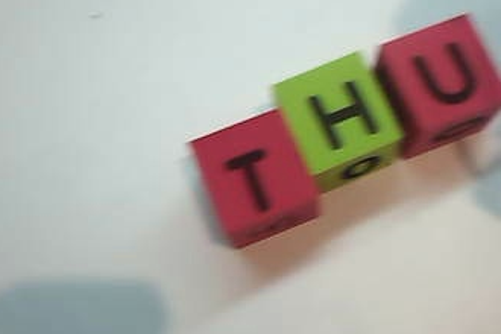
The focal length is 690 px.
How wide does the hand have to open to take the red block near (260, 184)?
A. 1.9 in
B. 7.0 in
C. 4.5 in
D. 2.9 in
A.
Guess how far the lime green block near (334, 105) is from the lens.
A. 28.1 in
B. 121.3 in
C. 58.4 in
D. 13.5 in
D.
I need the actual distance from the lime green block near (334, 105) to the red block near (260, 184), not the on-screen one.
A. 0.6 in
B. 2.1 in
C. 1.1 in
B.
